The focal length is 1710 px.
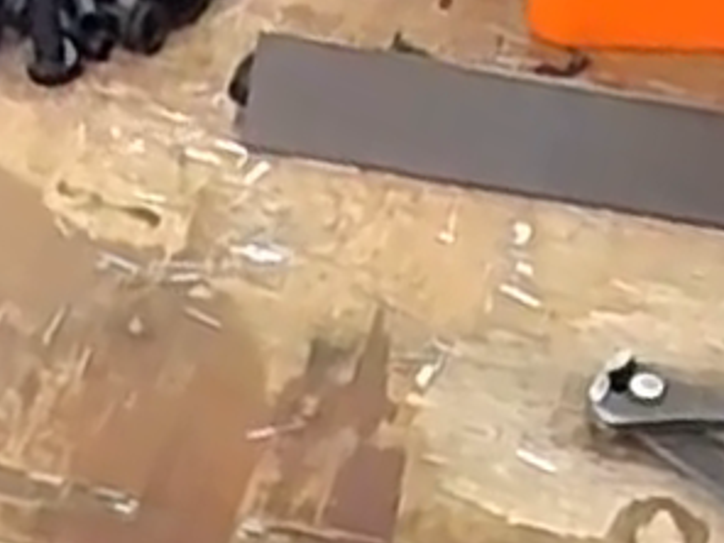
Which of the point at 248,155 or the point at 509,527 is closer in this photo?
the point at 509,527

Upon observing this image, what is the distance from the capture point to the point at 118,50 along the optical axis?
0.60 meters

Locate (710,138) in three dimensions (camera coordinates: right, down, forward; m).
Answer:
(0.112, -0.043, 0.543)

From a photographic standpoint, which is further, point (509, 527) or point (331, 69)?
point (331, 69)

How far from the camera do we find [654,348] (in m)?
0.51

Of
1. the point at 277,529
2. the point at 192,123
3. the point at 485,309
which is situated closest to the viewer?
the point at 277,529

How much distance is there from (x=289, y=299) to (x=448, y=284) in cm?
4.9

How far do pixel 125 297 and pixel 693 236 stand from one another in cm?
17.9

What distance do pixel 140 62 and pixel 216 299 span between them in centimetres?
11.2

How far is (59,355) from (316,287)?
0.08 meters

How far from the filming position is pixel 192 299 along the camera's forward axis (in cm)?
52.5

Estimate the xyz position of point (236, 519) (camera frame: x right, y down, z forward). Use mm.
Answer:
(-34, 67, 468)

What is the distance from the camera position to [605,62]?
60.1 cm

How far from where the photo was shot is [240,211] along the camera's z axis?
0.55 metres

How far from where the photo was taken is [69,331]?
516 mm

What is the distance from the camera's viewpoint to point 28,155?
0.57 metres

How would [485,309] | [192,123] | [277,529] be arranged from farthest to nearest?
[192,123]
[485,309]
[277,529]

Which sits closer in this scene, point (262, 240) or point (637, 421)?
point (637, 421)

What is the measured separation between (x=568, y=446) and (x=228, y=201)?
0.14 metres

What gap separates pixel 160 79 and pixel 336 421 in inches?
6.33

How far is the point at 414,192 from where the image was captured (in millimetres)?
559

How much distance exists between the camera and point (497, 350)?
0.51 meters

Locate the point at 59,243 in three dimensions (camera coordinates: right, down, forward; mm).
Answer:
(-93, -9, 539)
